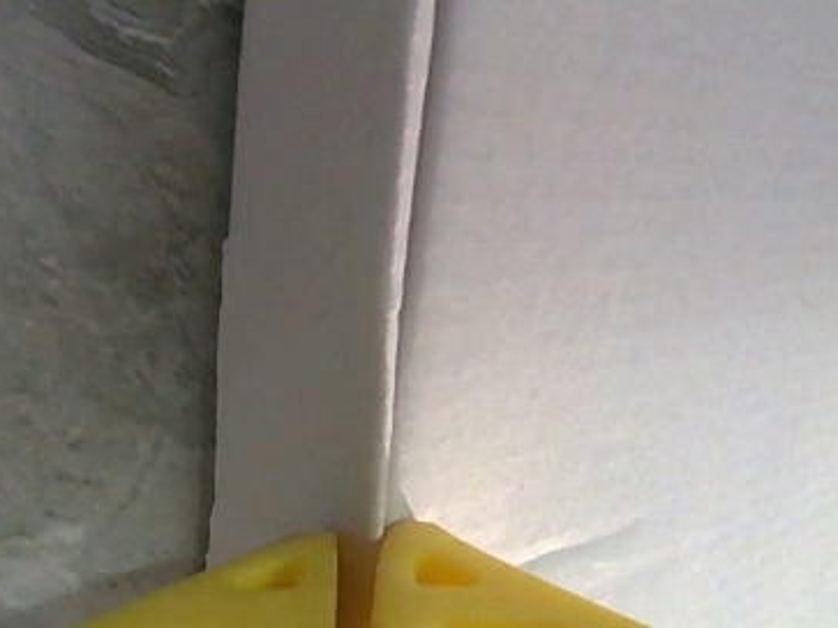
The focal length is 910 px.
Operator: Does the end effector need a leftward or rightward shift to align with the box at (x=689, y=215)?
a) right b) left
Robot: a
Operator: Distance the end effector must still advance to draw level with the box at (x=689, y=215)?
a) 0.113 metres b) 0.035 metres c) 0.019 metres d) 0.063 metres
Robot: b
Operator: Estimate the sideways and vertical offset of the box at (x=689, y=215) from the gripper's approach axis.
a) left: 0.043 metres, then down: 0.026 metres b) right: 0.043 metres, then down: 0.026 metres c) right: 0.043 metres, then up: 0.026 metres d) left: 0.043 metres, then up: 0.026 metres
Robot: c
